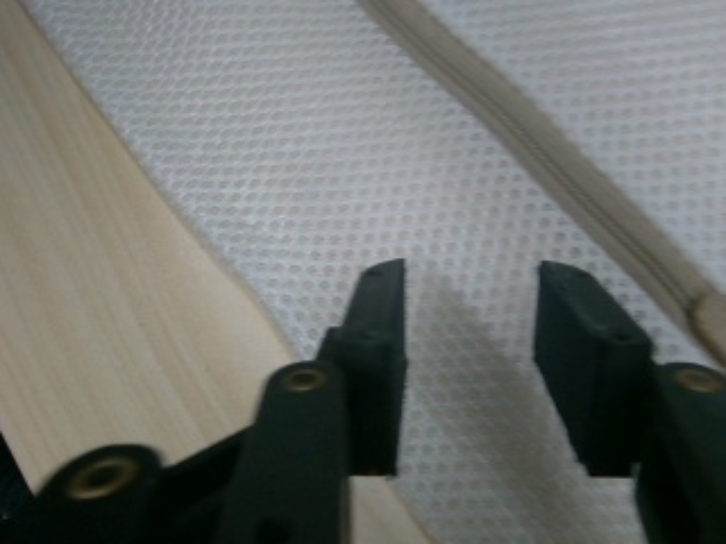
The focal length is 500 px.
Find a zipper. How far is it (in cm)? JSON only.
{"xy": [702, 311], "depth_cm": 11.5}
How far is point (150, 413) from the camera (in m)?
0.12
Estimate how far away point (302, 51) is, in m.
0.14
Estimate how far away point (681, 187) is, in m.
0.12
